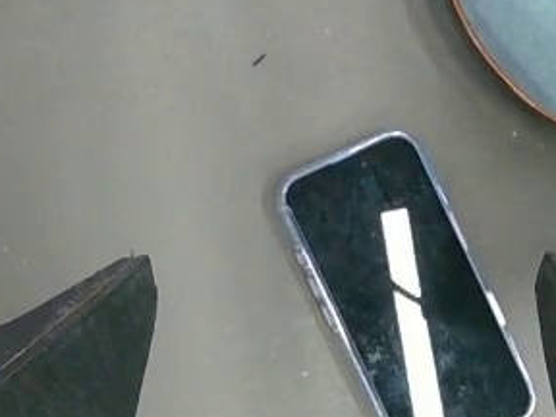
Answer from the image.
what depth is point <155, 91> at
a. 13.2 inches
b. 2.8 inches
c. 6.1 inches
a

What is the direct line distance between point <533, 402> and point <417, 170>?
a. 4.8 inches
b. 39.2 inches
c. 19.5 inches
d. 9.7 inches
a

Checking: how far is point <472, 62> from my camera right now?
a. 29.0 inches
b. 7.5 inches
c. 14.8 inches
c

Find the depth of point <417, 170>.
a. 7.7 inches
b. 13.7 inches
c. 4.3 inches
b

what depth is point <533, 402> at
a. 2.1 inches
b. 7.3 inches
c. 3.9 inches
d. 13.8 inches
d

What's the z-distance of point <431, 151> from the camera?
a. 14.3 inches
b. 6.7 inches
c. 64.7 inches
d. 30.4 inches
a

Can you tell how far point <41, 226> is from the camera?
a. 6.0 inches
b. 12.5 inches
b

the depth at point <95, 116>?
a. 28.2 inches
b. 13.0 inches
b

